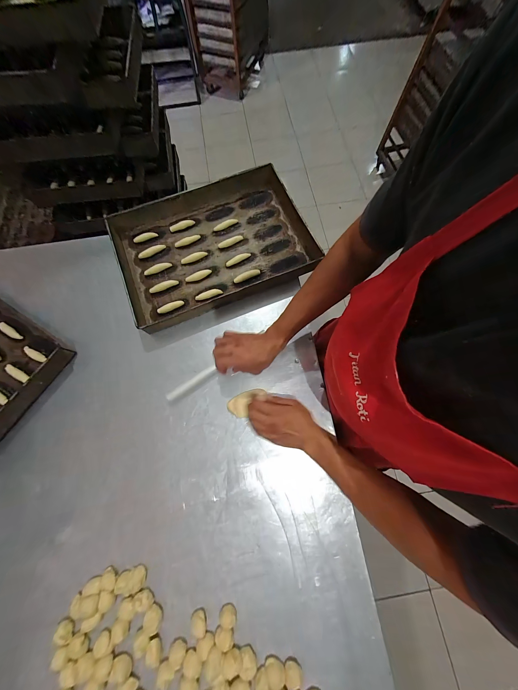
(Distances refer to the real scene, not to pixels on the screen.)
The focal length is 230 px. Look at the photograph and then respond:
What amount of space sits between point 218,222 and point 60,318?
508 mm

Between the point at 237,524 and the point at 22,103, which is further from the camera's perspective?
the point at 22,103

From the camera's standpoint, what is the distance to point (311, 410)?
538 millimetres

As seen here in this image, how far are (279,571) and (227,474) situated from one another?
0.204 m

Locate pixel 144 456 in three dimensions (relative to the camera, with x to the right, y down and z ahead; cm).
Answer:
(-26.1, 25.6, 52.2)

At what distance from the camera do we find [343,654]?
1.376 feet

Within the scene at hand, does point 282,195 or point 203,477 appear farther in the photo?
point 282,195

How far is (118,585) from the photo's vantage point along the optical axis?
446 millimetres

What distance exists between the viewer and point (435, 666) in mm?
1163

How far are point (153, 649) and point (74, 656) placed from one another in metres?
0.147

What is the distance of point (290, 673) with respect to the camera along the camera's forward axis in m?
0.409

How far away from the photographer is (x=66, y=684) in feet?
1.333

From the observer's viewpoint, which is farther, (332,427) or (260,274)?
(260,274)

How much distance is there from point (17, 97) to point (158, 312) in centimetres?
57.7

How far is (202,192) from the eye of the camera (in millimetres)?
672

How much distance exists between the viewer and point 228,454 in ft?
1.707

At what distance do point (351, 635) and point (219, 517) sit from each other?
317 mm

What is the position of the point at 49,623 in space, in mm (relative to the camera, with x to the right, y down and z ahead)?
(-411, 548, 449)

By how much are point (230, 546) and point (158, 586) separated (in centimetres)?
15.6

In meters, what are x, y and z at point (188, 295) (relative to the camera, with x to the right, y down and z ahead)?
(-0.192, -0.134, 0.624)

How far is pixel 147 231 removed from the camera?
669mm
